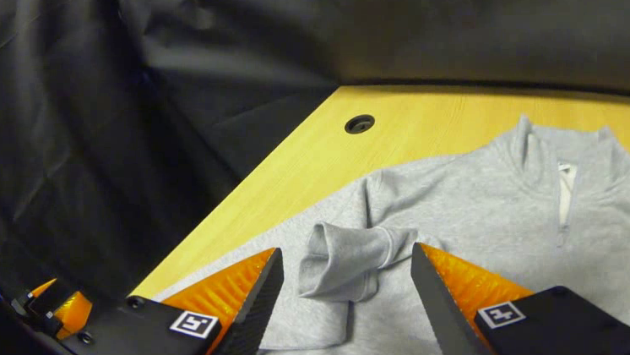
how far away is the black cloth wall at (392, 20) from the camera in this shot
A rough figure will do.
That's 33 centimeters.
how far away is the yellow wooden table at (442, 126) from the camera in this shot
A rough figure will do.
That's 37 centimeters.
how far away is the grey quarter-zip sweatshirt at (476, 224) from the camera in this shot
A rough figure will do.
That's 24 centimeters.
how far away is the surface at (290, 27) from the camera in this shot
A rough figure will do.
That's 43 centimeters.
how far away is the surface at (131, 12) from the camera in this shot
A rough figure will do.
That's 47 centimeters.
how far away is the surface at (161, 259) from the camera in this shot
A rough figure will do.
That's 82 centimeters.
